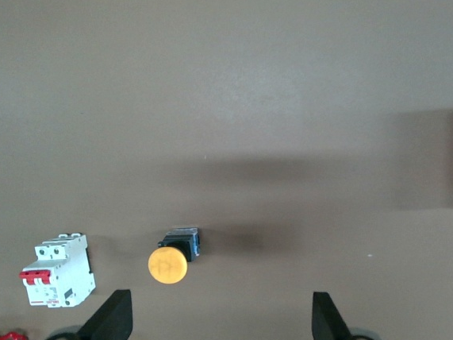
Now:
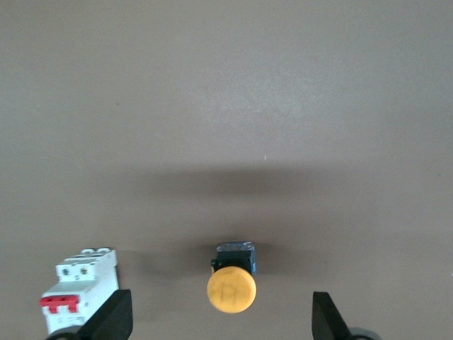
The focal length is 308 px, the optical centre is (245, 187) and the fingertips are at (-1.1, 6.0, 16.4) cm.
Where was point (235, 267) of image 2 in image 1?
[170, 247]
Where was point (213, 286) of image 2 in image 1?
[152, 262]
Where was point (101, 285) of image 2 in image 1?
[72, 263]
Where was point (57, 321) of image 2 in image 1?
[34, 291]
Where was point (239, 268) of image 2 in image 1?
[173, 248]
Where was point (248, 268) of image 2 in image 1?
[187, 248]
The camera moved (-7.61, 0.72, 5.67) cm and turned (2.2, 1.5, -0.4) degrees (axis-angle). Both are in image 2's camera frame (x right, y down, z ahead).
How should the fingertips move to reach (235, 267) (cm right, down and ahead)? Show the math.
Match in image 1: (170, 247)
Lens distortion: small
Corrected for the turn = (170, 247) rotated by (-2.2, -1.5, 0.4) degrees = (160, 259)
Disparity in x = 160 - 235 = -75 px
Pixels from centre = 160 - 245 = -85 px
Depth = (focal length * move right - pixels from centre * move ahead) / disparity = (308 * (-7.61) - (-85) * 5.67) / (-75) = (-2343.88 - (-481.95)) / (-75) = -1861.93 / (-75) = 24.8 cm
Right of the camera = (x - centre x) * depth / focal length = (235 - 245) * 24.8 / 308 = -0.8 cm
Down from the camera = (y - centre y) * depth / focal length = (267 - 187) * 24.8 / 308 = 6.4 cm
From the fingertips = (right, down, depth) - fingertips = (-0.8, 6.4, 24.8) - (-1.1, 6.0, 16.4) = (0.3, 0.4, 8.4) cm
Is that point where the fingertips would close? no
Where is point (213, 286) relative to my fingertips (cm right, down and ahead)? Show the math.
Match in image 1: (152, 262)
Lens distortion: small
Corrected for the turn = (152, 262) rotated by (-2.2, -1.5, 0.4) degrees = (142, 275)
Disparity in x = 142 - 213 = -71 px
Pixels from centre = 142 - 245 = -103 px
Depth = (focal length * move right - pixels from centre * move ahead) / disparity = (308 * (-7.61) - (-103) * 5.67) / (-71) = (-2343.88 - (-584.01)) / (-71) = -1759.87 / (-71) = 24.8 cm
Right of the camera = (x - centre x) * depth / focal length = (213 - 245) * 24.8 / 308 = -2.6 cm
Down from the camera = (y - centre y) * depth / focal length = (286 - 187) * 24.8 / 308 = 8.0 cm
From the fingertips = (right, down, depth) - fingertips = (-2.6, 8.0, 24.8) - (-1.1, 6.0, 16.4) = (-1.5, 2.0, 8.4) cm
Is that point where the fingertips would close? no
